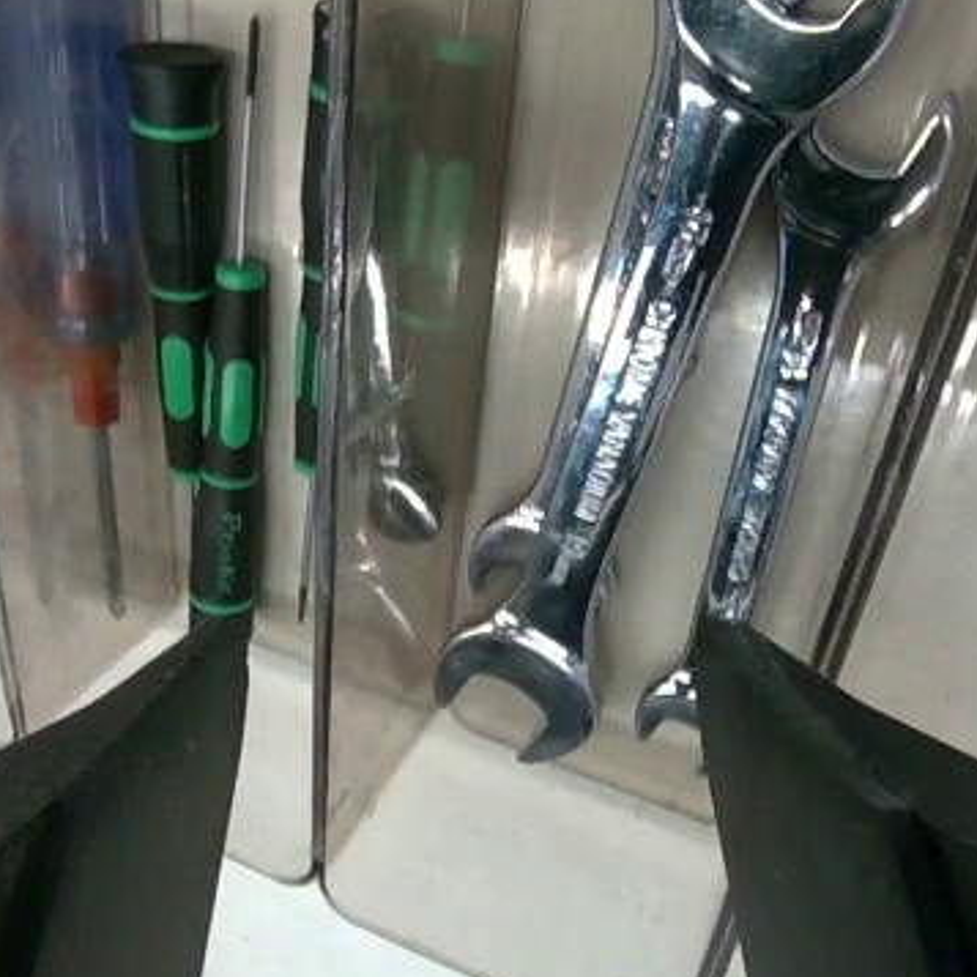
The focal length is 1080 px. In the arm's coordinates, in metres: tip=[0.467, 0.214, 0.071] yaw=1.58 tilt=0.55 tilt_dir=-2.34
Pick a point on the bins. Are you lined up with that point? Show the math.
Bins: at (351, 359)
Spot straight below the gripper: (618, 441)
Error right in the image: about -0.034 m
Error up in the image: about 0.026 m
Image right, in the arm's axes = (cos(yaw), sin(yaw)) = (cos(1.58), sin(1.58)) = (-0.009, 1.000)
Image up, in the arm's axes = (-sin(yaw), cos(yaw)) = (-1.000, -0.009)
Move = error right * image right + error up * image up = -0.034 * (-0.009, 1.000) + 0.026 * (-1.000, -0.009) = (-0.026, -0.034) m
Goal = tip + move = (0.467, 0.214) + (-0.026, -0.034) = (0.441, 0.180) m
Distance to move = sqrt((-0.026)^2 + (-0.034)^2) = 0.043 m
Lined up (within 0.02 m)? 0.043 >= 0.02, so no
